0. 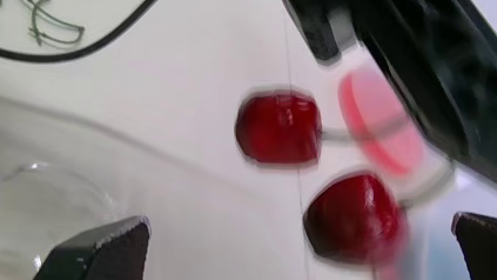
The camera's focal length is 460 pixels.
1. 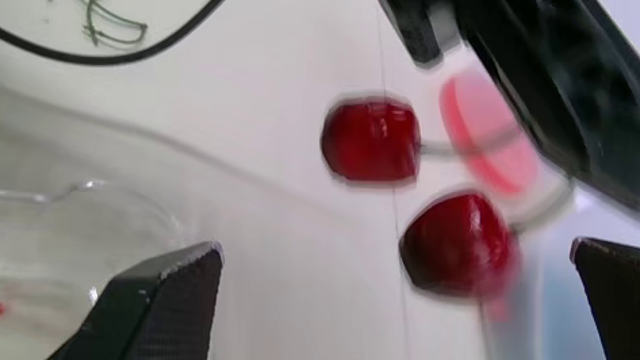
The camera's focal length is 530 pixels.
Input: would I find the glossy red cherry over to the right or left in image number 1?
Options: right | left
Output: right
